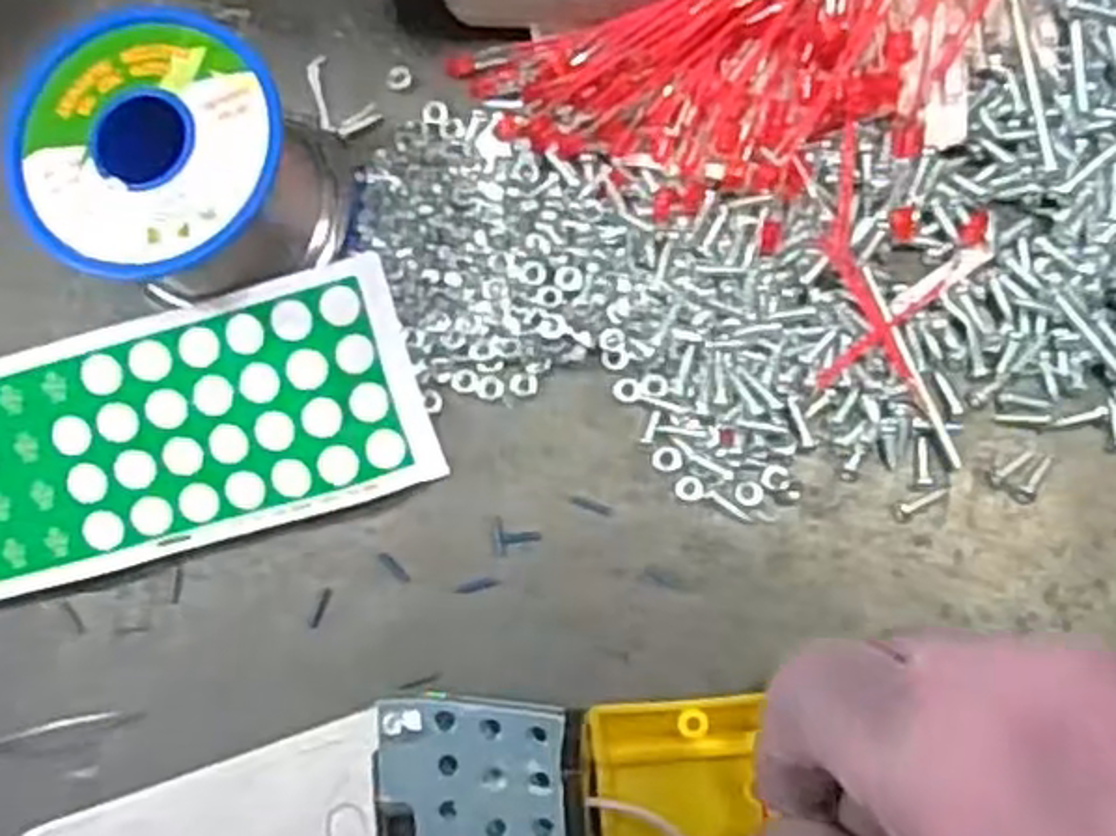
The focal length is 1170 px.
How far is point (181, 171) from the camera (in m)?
0.276
